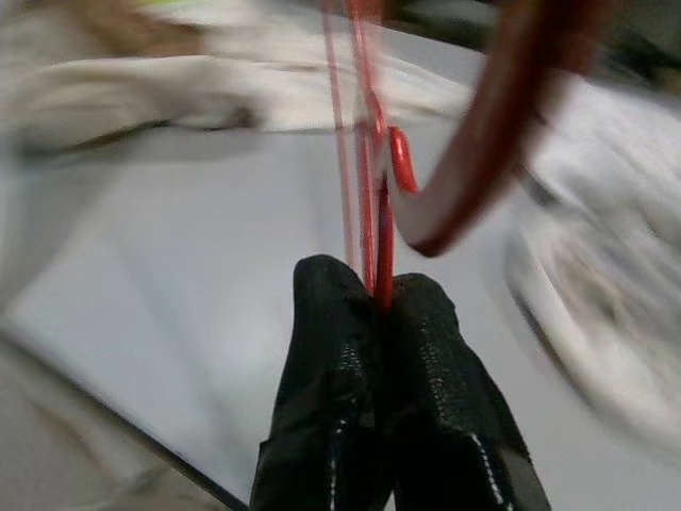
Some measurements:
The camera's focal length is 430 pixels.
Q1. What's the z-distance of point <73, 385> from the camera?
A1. 19.5cm

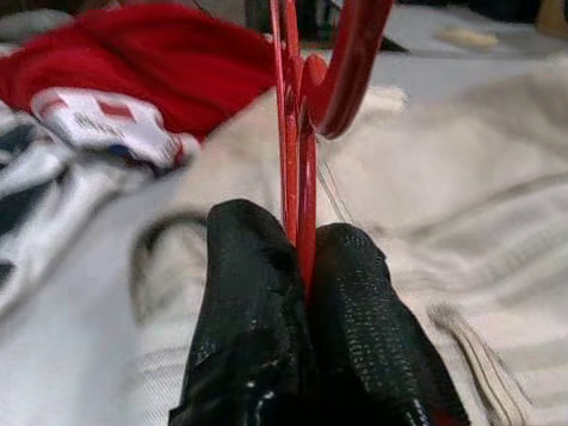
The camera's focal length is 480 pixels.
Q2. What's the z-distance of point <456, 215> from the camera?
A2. 27.2cm

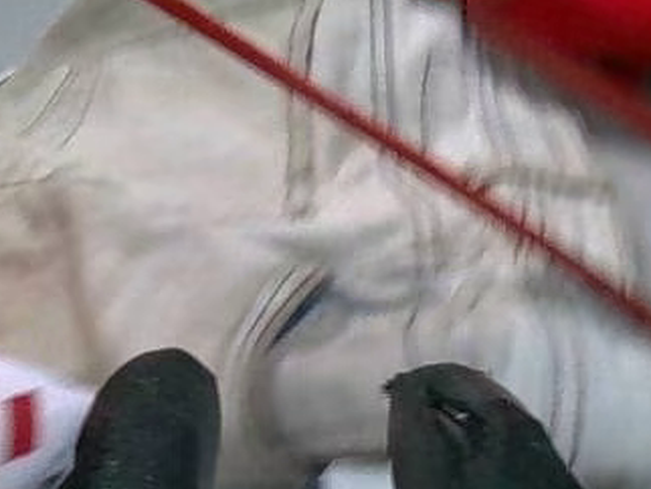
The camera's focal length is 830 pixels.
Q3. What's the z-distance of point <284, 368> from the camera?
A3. 24.2cm

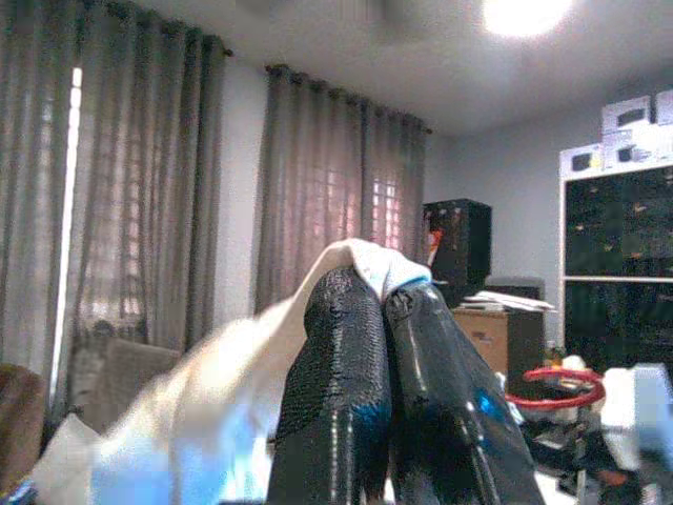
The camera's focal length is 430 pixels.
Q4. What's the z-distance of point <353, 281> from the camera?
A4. 8.3cm

